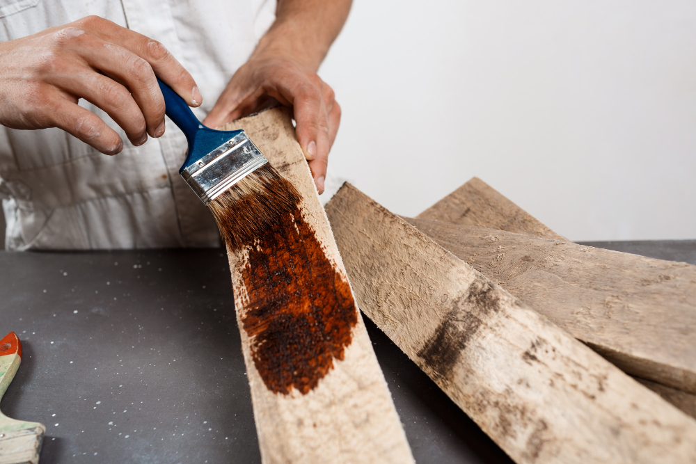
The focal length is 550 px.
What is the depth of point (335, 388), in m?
0.34
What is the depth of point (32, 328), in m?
0.50
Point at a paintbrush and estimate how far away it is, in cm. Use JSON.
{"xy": [230, 177], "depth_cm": 43.0}
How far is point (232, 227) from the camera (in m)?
0.42
